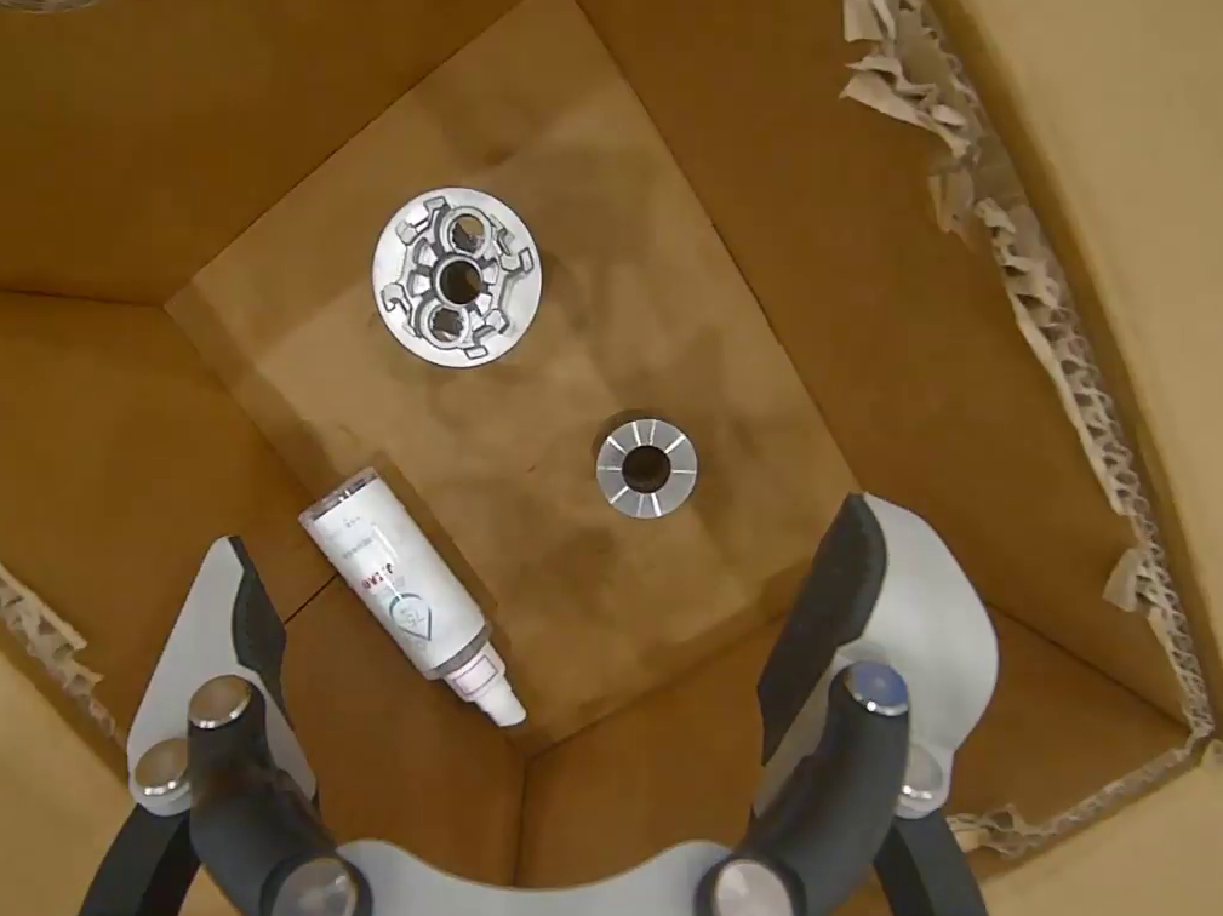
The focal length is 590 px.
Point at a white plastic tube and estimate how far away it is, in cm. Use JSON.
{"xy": [405, 594], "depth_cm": 25.6}
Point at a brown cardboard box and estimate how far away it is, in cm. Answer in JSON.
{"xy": [45, 410], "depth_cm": 17.8}
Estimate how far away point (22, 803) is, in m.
0.139
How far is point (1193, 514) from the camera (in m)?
0.116
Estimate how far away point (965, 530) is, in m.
0.199
